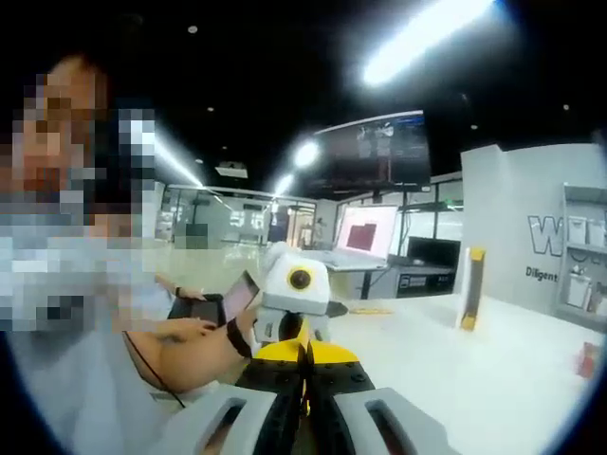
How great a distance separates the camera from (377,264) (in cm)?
69.2

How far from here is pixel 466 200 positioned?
85.83 inches

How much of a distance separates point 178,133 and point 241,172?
2275 millimetres

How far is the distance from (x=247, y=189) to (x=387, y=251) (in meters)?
4.91

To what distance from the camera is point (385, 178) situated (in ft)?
2.35

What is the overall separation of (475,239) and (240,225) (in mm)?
4982

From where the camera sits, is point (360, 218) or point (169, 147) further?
point (169, 147)

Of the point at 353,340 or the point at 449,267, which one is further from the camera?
the point at 449,267

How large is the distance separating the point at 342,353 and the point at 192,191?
576.2 centimetres

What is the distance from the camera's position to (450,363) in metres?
0.27

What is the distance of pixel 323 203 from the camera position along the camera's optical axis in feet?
17.06

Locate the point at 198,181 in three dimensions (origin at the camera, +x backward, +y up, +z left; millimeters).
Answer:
(-4769, 1797, 2948)

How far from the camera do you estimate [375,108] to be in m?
2.04

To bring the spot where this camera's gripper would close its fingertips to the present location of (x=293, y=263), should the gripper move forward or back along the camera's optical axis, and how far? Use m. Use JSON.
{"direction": "forward", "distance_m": 0.076}

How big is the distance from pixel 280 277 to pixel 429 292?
271.7 centimetres

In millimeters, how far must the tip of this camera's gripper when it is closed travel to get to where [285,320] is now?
90

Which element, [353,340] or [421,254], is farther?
[421,254]

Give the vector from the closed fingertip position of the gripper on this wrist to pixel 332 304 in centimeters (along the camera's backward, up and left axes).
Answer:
(-42.6, -11.1, -6.5)

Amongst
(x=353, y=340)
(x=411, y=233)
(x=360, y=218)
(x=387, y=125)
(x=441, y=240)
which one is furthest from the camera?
(x=411, y=233)

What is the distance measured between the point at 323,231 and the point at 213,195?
121.55 inches

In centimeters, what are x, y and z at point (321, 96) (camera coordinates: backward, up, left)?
(-196.4, 186.2, -20.2)

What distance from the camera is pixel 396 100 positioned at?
174.3cm

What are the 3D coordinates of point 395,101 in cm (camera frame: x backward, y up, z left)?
(-178.1, 176.1, -109.7)

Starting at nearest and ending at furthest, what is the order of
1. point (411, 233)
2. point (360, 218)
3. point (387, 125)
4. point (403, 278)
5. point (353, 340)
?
1. point (353, 340)
2. point (387, 125)
3. point (360, 218)
4. point (403, 278)
5. point (411, 233)

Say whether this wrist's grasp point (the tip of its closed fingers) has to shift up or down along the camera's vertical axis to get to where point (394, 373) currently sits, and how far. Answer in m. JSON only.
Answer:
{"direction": "down", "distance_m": 0.161}

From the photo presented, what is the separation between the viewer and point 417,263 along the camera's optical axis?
92.12 inches

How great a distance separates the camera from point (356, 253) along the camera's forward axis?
86.4 centimetres
